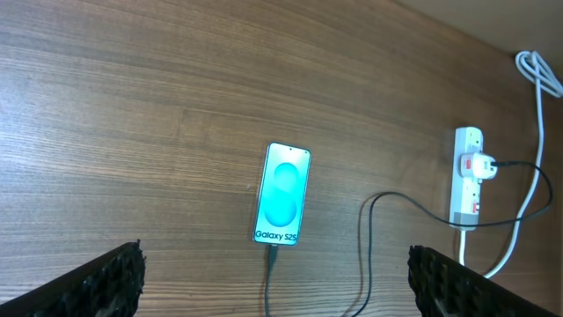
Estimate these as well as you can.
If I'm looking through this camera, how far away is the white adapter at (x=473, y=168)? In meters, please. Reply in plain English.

The depth of the white adapter at (x=473, y=168) is 0.529 meters.

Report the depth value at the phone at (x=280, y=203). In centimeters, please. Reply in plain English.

The camera sees the phone at (x=280, y=203) at a depth of 41.7 centimeters.

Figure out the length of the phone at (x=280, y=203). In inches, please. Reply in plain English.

The physical length of the phone at (x=280, y=203) comes to roughly 5.7 inches.

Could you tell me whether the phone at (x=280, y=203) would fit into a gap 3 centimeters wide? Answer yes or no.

no

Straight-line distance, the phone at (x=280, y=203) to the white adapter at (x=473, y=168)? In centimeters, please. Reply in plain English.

The 3D distance between the phone at (x=280, y=203) and the white adapter at (x=473, y=168) comes to 38.2 centimeters.

